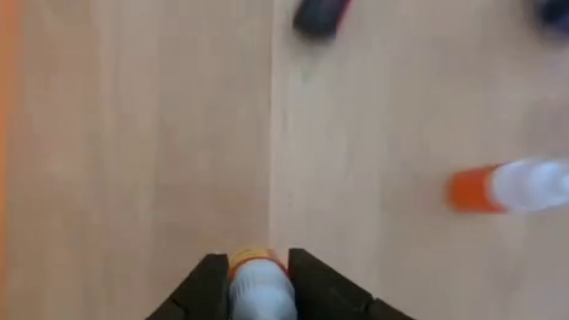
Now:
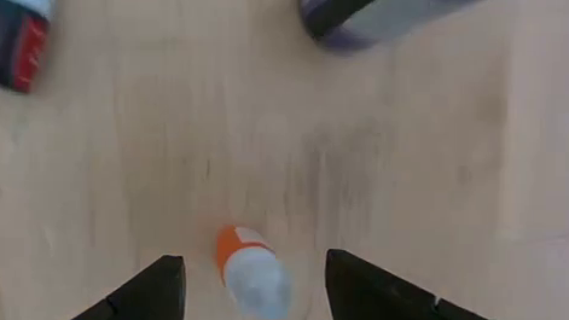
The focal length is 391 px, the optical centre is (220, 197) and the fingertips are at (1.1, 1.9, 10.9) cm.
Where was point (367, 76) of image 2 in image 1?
out of view
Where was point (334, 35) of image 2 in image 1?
[568, 19]
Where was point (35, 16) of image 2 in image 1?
out of view
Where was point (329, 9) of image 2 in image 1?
out of view
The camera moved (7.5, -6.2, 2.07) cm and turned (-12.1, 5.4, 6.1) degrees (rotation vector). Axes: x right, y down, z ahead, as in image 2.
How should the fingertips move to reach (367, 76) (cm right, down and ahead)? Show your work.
Match in image 1: out of view, so can't triangulate
Estimated depth ≈ 12.7 cm
Right of the camera = (x - centre x) × depth / focal length = (367 - 220) × 12.7 / 391 = 4.8 cm
Down from the camera = (y - centre y) × depth / focal length = (76 - 197) × 12.7 / 391 = -3.9 cm
From the fingertips = (right, down, depth) - fingertips = (4.8, -3.9, 12.7) - (1.1, 1.9, 10.9) = (3.7, -5.8, 1.8) cm
Is that point where the fingertips would close? no
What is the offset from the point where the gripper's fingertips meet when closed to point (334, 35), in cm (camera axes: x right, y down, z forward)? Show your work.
Match in image 1: (568, 19)
Lens distortion: small
Corrected for the turn = (568, 19) rotated by (12.1, -5.4, -6.1) degrees = (522, -112)
Shift in x = 522 - 334 = 188 px
Pixels from centre = 522 - 220 = 302 px
Depth = (focal length × move right - pixels from centre × move ahead) / shift = (391 × 7.5 - 302 × 2.07) / 188 = (2932.5 - 625.14) / 188 = 2307.36 / 188 = 12.3 cm
Right of the camera = (x - centre x) × depth / focal length = (334 - 220) × 12.3 / 391 = 3.6 cm
Down from the camera = (y - centre y) × depth / focal length = (35 - 197) × 12.3 / 391 = -5.1 cm
From the fingertips = (right, down, depth) - fingertips = (3.6, -5.1, 12.3) - (1.1, 1.9, 10.9) = (2.5, -7.0, 1.4) cm
Is that point where the fingertips would close? no
